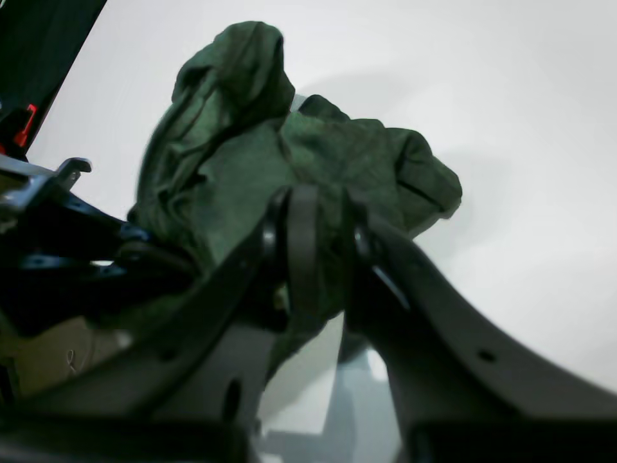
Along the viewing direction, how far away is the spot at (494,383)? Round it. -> Its depth is about 2 inches.
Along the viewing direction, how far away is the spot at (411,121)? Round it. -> Its depth is about 9 inches.
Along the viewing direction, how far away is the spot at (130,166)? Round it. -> Its depth is about 14 inches.
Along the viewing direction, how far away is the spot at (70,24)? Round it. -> Its depth is about 18 inches.
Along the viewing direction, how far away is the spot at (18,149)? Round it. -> Its depth is about 19 inches.
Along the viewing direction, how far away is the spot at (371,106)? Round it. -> Its depth is about 9 inches.
